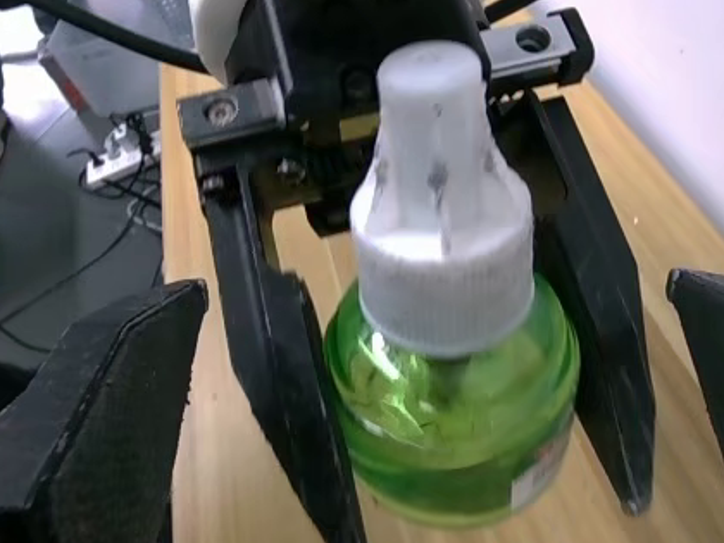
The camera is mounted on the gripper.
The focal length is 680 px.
> What's the depth to the spot at (69, 335)? Tell me briefly.
About 7.8cm.
> So how far is the spot at (250, 526) from the spot at (345, 524)? Tell me briefly.
Estimated: 20.1cm.
> What distance is the spot at (433, 69) from the camera at? Tell me briefly.
Somewhere near 8.3cm.
